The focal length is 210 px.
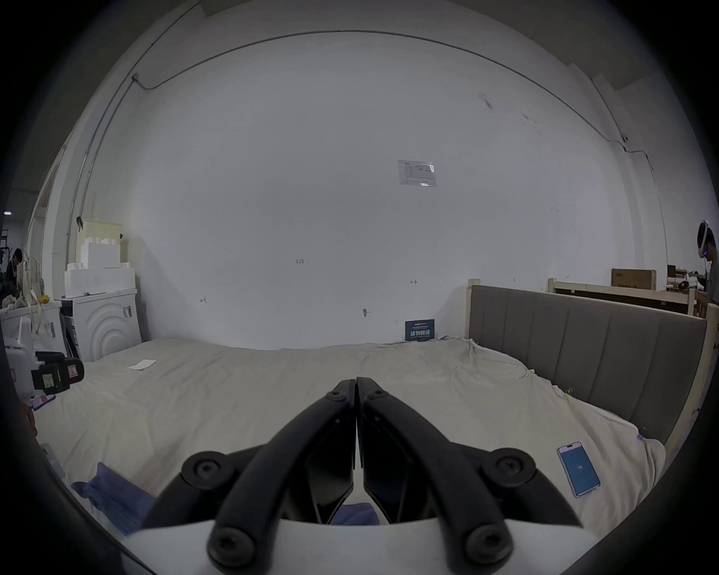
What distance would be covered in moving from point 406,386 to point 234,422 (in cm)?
53.4

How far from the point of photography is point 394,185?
3.573 feet

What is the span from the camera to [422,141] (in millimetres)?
1075

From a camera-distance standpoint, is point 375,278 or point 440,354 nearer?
point 440,354

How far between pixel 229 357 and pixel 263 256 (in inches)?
22.02

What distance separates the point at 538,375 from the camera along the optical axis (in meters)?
0.518

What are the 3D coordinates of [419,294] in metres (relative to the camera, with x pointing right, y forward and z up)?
(0.326, 1.139, -0.033)

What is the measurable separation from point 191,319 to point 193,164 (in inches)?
41.02

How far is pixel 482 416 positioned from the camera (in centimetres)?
43.0

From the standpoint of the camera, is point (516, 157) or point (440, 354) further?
point (516, 157)

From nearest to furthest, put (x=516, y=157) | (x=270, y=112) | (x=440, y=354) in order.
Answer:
(x=440, y=354), (x=270, y=112), (x=516, y=157)

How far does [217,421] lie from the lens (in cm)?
41.8

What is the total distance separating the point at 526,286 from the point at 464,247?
59.1 centimetres

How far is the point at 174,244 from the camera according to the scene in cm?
102.9

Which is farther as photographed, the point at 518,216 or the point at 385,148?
the point at 518,216

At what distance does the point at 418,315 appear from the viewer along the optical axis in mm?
1147

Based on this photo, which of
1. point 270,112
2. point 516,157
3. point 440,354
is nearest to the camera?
point 440,354

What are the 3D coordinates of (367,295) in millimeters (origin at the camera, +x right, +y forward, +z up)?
(41, 1123, -38)

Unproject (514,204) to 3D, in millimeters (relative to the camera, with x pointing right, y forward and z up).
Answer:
(1061, 1137, 572)

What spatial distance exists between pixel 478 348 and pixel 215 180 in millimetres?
1694

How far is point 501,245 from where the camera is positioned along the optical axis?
3.771ft

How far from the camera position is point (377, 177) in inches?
42.52

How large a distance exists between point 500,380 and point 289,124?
166.4 centimetres
